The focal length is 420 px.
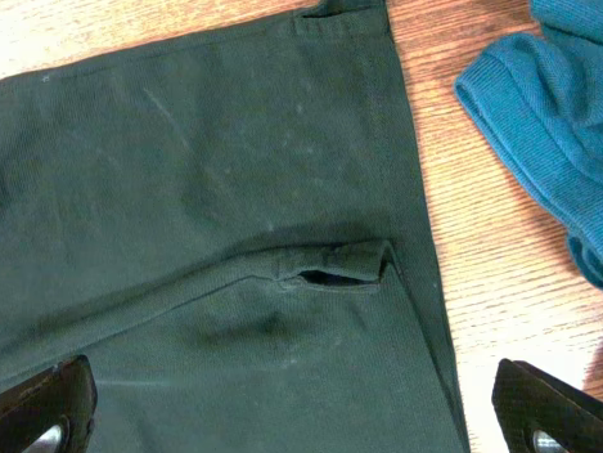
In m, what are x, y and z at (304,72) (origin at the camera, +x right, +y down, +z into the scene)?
(0.001, -0.072, 0.195)

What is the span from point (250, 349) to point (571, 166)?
0.169m

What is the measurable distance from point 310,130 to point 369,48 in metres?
0.047

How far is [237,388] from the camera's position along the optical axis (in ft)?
0.660

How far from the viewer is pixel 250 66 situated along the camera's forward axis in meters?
0.196

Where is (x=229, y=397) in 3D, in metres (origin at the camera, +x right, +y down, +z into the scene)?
(-0.035, 0.082, 0.202)

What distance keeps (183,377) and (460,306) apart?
138 mm

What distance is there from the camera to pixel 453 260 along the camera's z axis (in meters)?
0.197

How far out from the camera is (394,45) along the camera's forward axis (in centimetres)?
19.3

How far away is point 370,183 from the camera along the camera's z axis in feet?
0.643

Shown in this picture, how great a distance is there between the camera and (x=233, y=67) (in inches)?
7.72

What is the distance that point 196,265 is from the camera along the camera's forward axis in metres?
0.201

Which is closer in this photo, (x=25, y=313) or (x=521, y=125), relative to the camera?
(x=521, y=125)

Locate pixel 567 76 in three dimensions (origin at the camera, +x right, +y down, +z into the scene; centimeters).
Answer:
(11.5, -6.5, 17.7)

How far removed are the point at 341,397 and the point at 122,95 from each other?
17.8cm

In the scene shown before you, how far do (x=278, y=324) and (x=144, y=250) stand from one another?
0.074 metres

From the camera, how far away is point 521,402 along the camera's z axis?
0.084m

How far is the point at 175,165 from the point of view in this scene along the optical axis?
0.199 meters

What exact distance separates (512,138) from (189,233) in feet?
0.508
